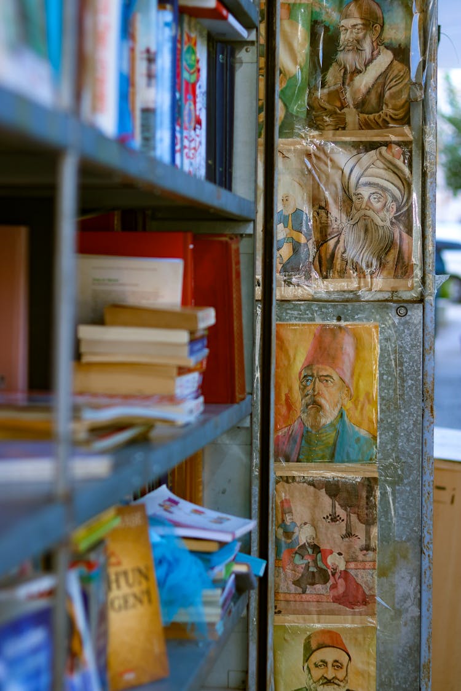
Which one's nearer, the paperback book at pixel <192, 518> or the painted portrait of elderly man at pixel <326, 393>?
the paperback book
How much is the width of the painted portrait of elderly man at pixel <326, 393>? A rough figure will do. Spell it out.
twenty centimetres
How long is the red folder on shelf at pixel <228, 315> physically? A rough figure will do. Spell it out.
twenty-seven centimetres
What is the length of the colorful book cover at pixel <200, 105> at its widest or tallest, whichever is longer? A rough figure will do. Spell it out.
twenty-three centimetres
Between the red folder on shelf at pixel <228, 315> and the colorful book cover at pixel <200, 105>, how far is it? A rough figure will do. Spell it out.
thirty-three centimetres
